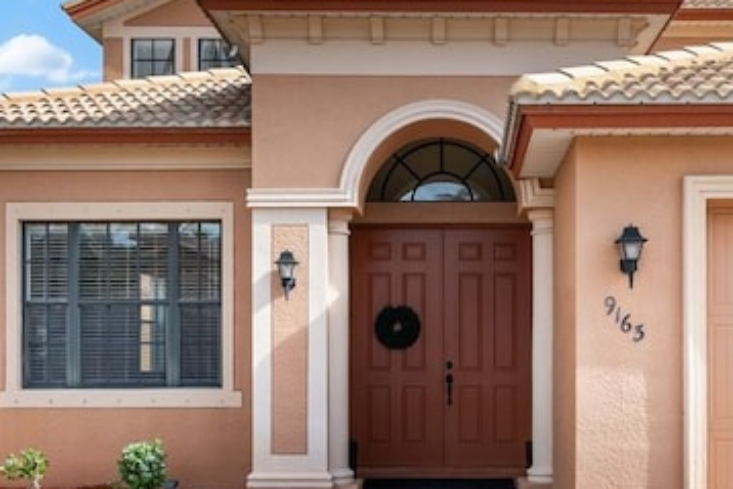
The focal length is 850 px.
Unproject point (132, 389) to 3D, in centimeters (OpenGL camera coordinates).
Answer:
(-251, -158, -935)

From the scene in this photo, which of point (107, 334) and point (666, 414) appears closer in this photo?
point (666, 414)

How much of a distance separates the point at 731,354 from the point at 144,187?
6.32 m

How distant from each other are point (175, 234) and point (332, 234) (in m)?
1.91

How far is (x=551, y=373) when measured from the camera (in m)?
8.36

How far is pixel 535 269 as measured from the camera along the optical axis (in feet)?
28.2

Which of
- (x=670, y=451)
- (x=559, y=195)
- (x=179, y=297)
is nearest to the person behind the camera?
(x=670, y=451)

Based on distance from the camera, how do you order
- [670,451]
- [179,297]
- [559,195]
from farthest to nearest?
[179,297] > [559,195] > [670,451]

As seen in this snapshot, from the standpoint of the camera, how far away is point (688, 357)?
6.30m

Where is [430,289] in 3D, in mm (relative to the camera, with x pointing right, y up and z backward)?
(761, -531, -9878)

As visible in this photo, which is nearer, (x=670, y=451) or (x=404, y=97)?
(x=670, y=451)

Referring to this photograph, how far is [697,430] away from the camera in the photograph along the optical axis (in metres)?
6.25

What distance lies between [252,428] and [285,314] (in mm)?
1262

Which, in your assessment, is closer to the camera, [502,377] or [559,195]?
[559,195]

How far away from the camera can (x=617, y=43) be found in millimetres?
8487

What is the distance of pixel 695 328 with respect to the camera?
6346mm

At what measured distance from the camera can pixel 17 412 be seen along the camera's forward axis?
947cm

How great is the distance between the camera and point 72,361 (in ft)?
31.3

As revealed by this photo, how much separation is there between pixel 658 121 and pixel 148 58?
1254 cm

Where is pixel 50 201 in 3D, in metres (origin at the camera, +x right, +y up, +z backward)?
(-3.41, 0.44, -9.67)

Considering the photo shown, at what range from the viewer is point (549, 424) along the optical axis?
27.4 ft

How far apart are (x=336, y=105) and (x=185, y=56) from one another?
880 cm

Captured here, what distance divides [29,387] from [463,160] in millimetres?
5444
